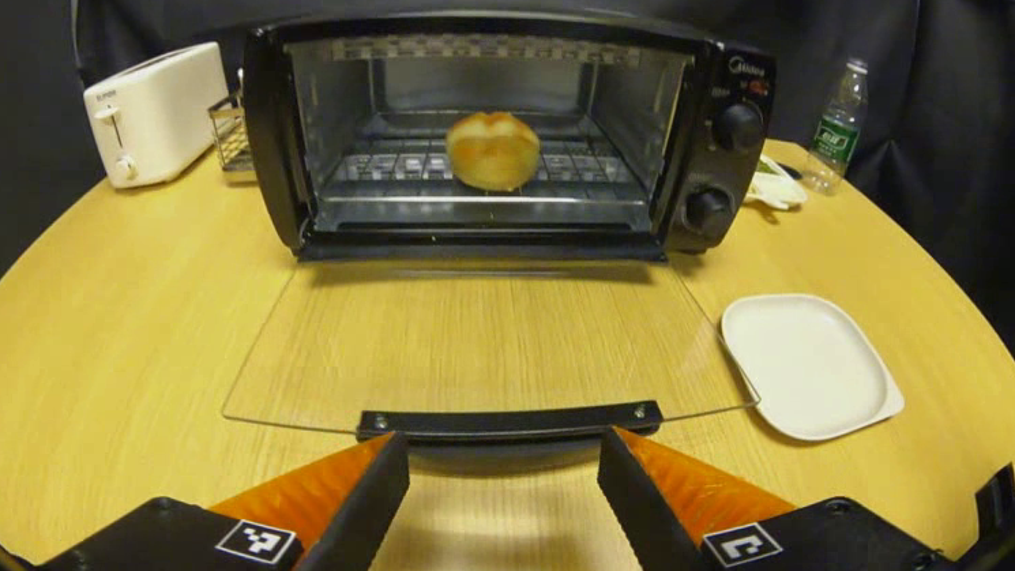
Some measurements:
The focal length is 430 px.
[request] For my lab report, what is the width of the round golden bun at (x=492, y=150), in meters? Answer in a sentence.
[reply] From the image, the width of the round golden bun at (x=492, y=150) is estimated at 0.064 m.
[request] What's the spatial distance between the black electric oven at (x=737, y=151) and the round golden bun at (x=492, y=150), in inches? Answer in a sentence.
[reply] The actual distance between the black electric oven at (x=737, y=151) and the round golden bun at (x=492, y=150) is close to 6.5 in.
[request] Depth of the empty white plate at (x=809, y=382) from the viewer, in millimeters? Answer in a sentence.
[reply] The depth of the empty white plate at (x=809, y=382) is 231 mm.
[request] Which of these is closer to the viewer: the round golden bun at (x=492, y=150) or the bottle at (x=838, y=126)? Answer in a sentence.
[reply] Looking at the round golden bun at (x=492, y=150) and the bottle at (x=838, y=126), the camera sits closer to the round golden bun.
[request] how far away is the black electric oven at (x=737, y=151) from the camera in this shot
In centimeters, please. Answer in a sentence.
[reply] The black electric oven at (x=737, y=151) lies at roughly 25.1 cm from the camera.
